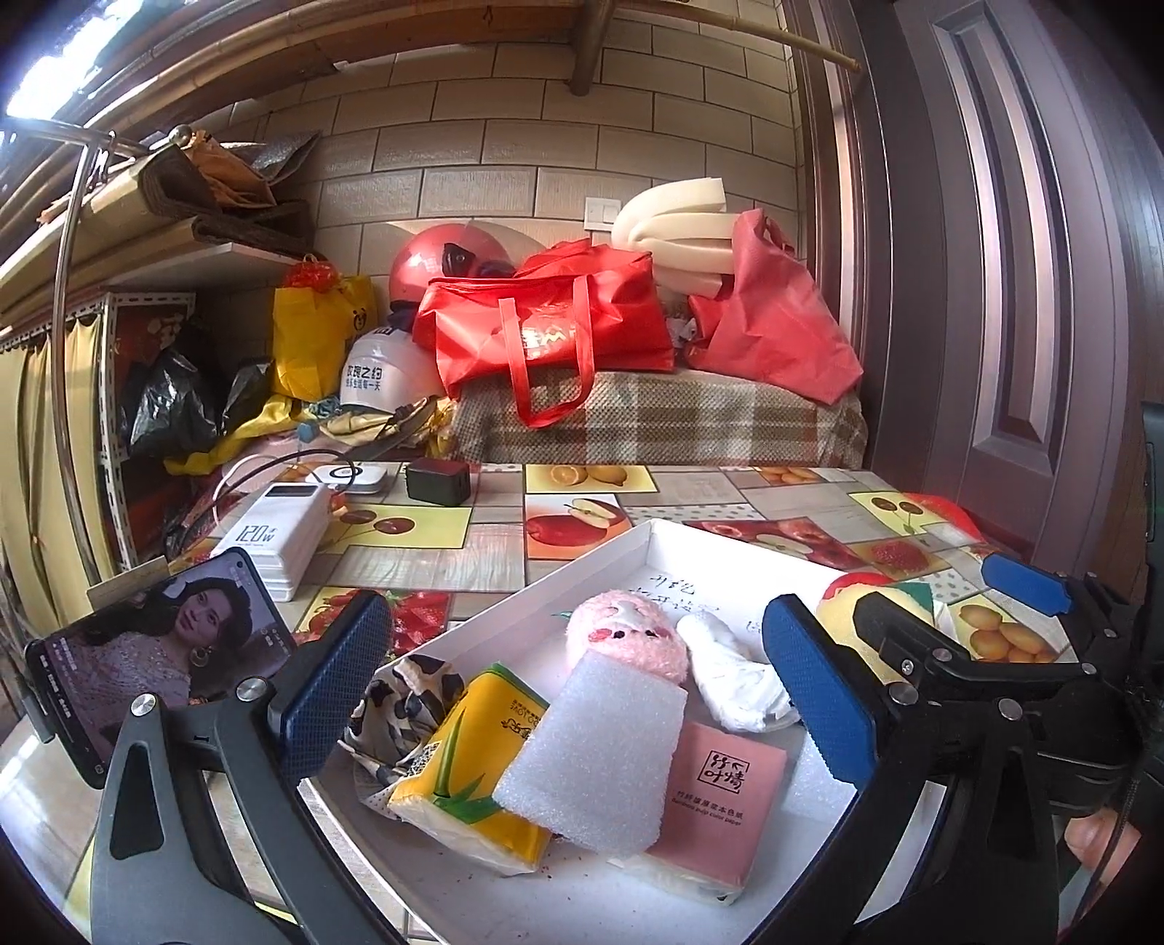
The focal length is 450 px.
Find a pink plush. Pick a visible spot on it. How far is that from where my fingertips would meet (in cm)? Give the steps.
Where the fingertips would meet: at (575, 592), depth ≈ 13.1 cm
Pink plush: at (625, 643), depth ≈ 19.7 cm
Ahead = object depth - fingertip depth = 19.7 - 13.1 = 6.6 cm
Right of the fingertips ≈ 2.3 cm
Down from the fingertips ≈ 4.3 cm
Distance = √(ahead² + right² + down²) = √(6.6² + 2.3² + 4.3²) = 8.2 cm
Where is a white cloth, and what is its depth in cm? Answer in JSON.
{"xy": [734, 677], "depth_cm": 18.5}
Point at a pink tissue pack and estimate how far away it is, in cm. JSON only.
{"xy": [719, 799], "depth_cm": 12.4}
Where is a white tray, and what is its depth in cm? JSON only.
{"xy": [583, 568], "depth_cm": 28.3}
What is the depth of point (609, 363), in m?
0.681
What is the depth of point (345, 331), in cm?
73.6
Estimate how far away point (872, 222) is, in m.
0.638
